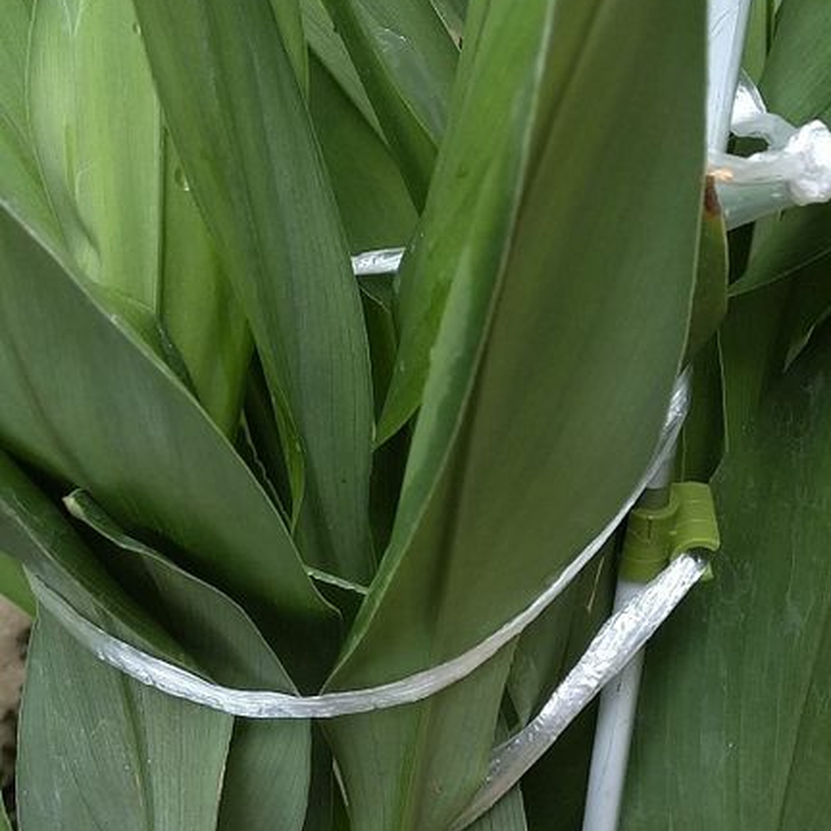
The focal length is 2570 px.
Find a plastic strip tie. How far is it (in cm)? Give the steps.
Pixel: (352, 699)
Edges: (139, 683), (679, 429)
Span in the image = sqrt((679 - 139)^2 + (683 - 429)^2) = 597 px
Physical span ≈ 16.3 cm
Distance from the camera = focal length * physical span / span in the image = 2570 * 16.3 / 597 = 70.2 cm
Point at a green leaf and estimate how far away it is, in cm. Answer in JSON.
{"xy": [574, 239], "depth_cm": 56.8}
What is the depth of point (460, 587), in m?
0.658
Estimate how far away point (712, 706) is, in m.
0.810
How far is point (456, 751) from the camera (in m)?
0.731
